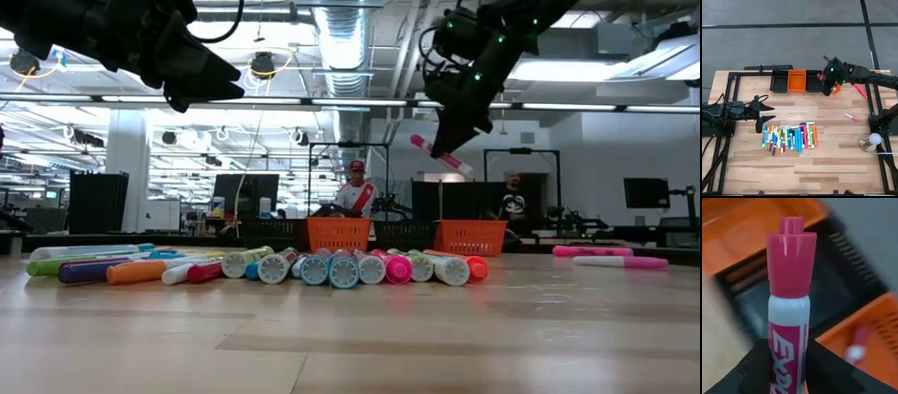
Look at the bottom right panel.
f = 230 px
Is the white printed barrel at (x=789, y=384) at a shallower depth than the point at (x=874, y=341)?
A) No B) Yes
B)
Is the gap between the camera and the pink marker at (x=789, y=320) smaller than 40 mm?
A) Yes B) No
B)
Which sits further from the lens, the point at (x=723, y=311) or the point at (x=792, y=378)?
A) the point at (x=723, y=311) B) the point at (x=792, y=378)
A)
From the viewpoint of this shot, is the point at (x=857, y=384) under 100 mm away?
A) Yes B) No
A)
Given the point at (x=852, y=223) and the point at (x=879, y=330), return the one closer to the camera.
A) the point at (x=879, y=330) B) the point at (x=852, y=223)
A)
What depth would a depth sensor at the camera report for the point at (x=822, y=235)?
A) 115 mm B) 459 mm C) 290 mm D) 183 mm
C)
